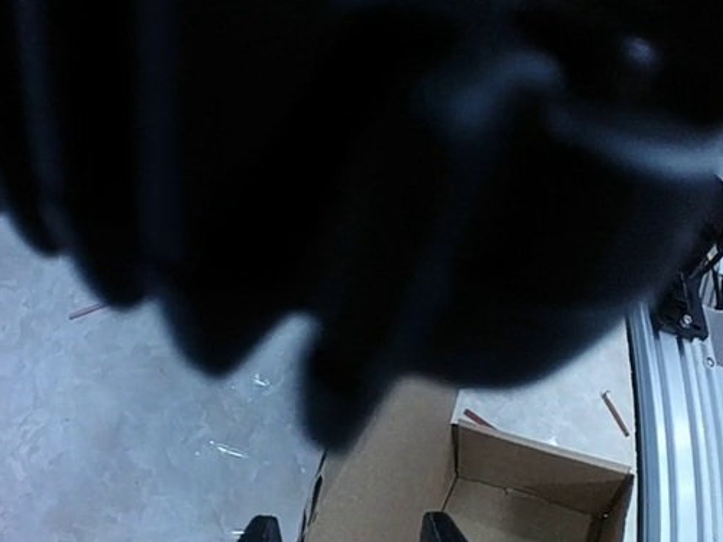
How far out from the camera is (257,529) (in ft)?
0.270

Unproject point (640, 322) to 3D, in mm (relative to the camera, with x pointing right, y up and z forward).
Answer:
(260, -47, 426)

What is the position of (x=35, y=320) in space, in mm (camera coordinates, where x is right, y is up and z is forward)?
(-237, -36, 317)

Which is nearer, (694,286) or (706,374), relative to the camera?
(706,374)

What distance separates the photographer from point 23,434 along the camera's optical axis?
26.3 cm

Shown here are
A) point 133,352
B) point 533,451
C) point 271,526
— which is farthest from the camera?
point 133,352

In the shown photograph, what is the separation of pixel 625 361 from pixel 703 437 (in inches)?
3.96

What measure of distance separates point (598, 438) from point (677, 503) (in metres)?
0.089

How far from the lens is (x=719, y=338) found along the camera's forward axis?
43.1 cm

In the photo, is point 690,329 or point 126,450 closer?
point 126,450

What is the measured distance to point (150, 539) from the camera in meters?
0.244

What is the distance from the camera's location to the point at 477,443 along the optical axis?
0.928 ft

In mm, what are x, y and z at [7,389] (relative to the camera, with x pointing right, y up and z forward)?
(-237, -79, 278)

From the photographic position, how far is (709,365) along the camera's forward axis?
403 millimetres

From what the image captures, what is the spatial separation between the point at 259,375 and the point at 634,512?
288 mm

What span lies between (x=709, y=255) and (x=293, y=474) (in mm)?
437

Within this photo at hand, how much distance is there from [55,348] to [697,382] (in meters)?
0.529

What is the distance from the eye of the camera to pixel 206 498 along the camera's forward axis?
26.9cm

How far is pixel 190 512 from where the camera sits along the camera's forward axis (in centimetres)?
26.1

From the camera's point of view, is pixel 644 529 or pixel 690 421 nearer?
pixel 644 529

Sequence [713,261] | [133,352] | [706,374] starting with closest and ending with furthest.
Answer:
[133,352] < [706,374] < [713,261]

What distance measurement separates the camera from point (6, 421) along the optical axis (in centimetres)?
26.5

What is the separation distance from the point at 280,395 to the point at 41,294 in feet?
0.651
